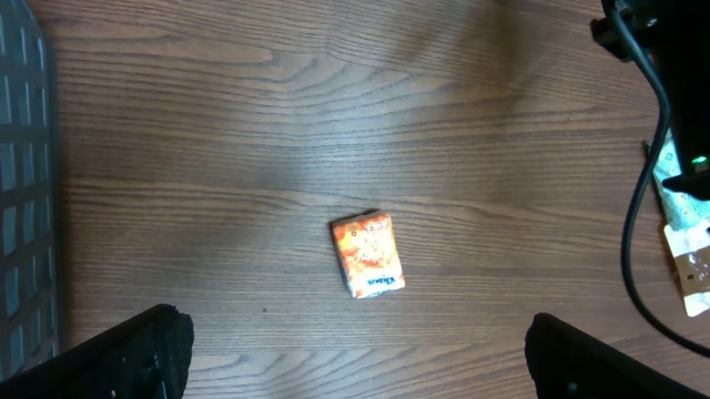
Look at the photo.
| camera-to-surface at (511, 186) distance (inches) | 15 |
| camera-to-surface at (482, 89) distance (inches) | 14 |
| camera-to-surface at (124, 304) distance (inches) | 12 |
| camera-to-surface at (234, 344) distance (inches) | 13 |
